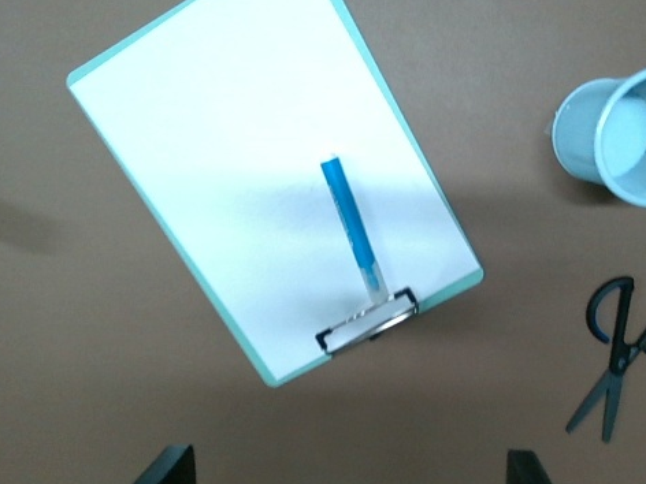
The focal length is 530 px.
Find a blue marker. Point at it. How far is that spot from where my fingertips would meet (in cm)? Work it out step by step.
Where the fingertips would meet: at (355, 463), depth ≈ 16.4 cm
Blue marker: at (342, 198), depth ≈ 42.8 cm
Forward = object depth - fingertip depth = 42.8 - 16.4 = 26.4 cm
Right of the fingertips ≈ -2.8 cm
Down from the fingertips ≈ -11.8 cm
Distance = √(forward² + right² + down²) = √(26.4² + (-2.8)² + (-11.8)²) = 29.1 cm
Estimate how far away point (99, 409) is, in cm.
49.2
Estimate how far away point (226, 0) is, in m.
0.401
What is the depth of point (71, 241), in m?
0.450
